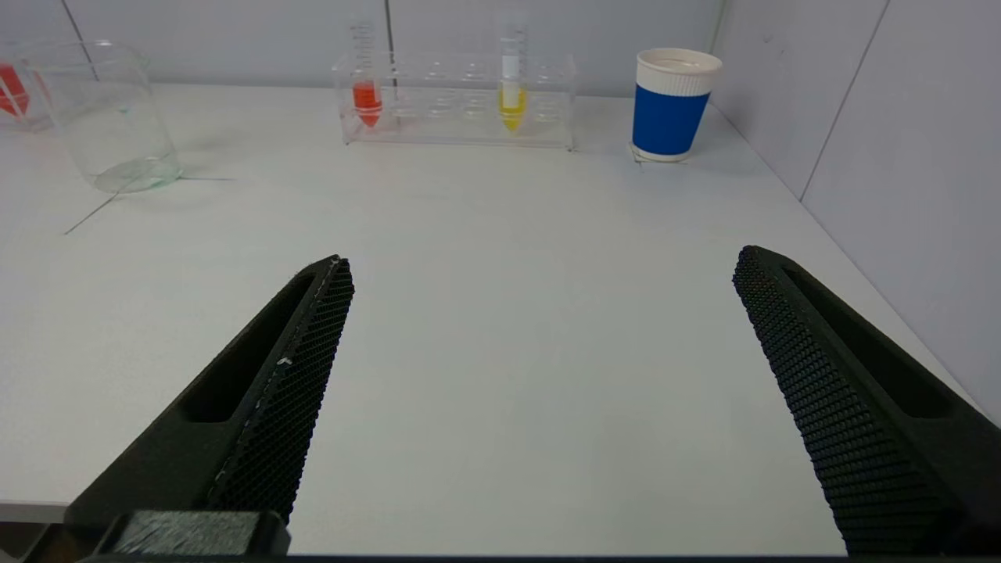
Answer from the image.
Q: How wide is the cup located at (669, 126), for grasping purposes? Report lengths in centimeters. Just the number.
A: 6.3
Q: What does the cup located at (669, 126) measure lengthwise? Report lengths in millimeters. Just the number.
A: 111
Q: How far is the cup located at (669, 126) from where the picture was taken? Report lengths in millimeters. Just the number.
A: 479
